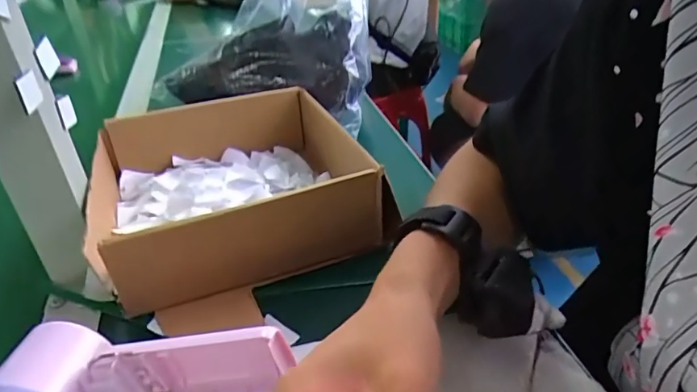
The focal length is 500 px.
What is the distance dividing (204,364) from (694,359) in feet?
0.782

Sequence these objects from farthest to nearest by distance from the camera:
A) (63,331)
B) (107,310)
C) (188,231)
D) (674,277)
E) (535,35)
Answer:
(535,35) > (107,310) > (188,231) > (63,331) > (674,277)

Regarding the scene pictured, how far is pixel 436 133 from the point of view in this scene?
129.9 cm

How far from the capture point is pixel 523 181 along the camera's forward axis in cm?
30.1

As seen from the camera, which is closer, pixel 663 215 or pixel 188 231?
pixel 663 215

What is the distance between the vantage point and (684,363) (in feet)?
0.730

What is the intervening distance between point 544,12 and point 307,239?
1134 millimetres

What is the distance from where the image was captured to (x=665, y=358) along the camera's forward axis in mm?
231

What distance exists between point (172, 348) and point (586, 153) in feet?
0.781

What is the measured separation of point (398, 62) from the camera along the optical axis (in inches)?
55.70

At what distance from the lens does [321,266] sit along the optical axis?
1.281 feet

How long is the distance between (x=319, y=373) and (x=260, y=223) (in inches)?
6.03

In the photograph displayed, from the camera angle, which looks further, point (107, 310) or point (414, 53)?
point (414, 53)

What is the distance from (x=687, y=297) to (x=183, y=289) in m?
0.297

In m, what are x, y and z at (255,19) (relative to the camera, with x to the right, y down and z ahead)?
(-0.111, -0.210, 0.590)

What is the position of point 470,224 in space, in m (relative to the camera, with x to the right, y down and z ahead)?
(0.080, 0.019, 0.323)

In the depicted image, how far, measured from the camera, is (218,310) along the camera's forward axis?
14.30 inches

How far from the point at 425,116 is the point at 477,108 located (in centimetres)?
35.5

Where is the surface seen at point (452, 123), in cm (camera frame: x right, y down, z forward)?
(27.1, -18.7, 128.5)

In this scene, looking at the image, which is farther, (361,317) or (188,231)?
(188,231)

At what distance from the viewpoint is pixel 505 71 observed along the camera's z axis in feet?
3.945

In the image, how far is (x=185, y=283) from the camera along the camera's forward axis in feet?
1.141

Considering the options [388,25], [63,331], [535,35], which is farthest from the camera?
[388,25]
